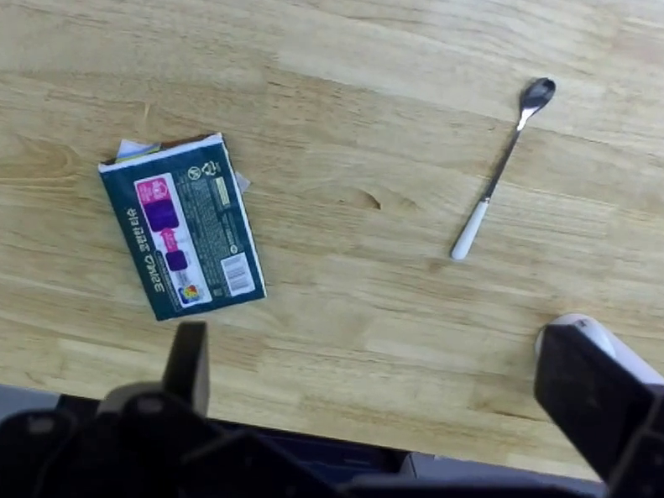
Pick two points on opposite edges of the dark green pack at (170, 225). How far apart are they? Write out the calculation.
Real span ≈ 11.3 cm
Endpoints: (123, 237), (245, 208)
Apparent span = √((245 - 123)² + (237 - 208)²) = 125 px
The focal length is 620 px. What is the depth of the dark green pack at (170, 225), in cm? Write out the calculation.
Depth = focal length · real span / apparent span = 620 · 11.3 / 125 = 56.0 cm
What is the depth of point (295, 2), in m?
0.497
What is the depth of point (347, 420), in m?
0.688
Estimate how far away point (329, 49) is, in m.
0.513
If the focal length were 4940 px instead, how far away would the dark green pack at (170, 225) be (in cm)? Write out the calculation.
Depth = focal length · real span / apparent span = 4940 · 11.3 / 125 = 446.6 cm
